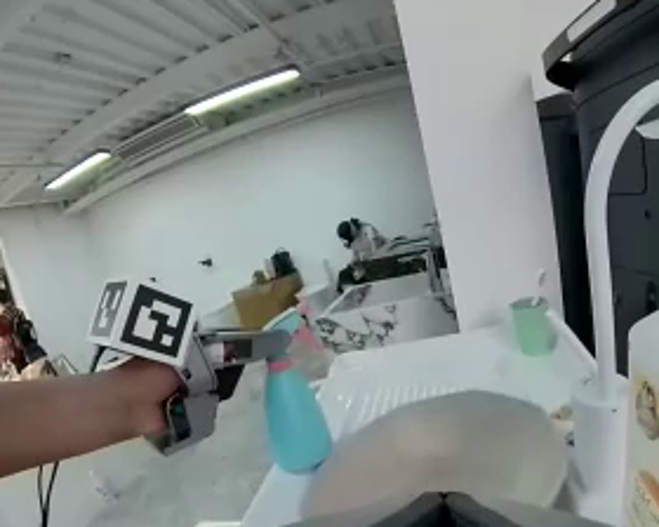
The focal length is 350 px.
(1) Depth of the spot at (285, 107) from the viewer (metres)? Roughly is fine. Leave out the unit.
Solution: 4.3
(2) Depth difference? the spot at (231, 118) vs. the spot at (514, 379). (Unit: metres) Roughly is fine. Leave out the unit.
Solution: 4.2
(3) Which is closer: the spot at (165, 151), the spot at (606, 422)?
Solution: spot at (606, 422)
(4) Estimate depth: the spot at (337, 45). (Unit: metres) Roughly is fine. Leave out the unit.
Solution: 3.5
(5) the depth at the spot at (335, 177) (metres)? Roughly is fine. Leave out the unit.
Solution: 4.5
